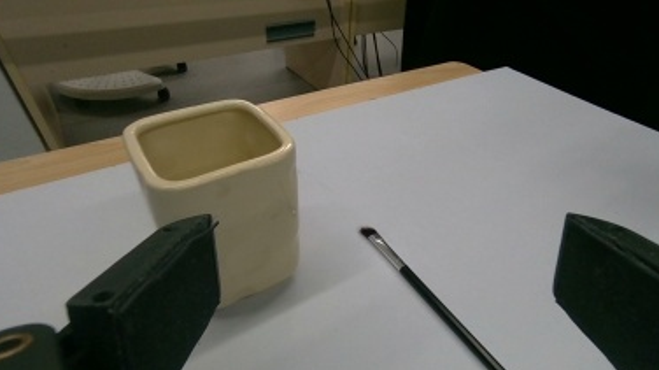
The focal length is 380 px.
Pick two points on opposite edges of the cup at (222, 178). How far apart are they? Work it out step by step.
True size ≈ 12.4 cm
Opposite edges: (194, 107), (266, 285)
Apparent size = √((266 - 194)² + (285 - 107)²) = 192 px
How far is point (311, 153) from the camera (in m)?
0.40
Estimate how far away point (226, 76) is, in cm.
199.1
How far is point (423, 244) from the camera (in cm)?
30.8
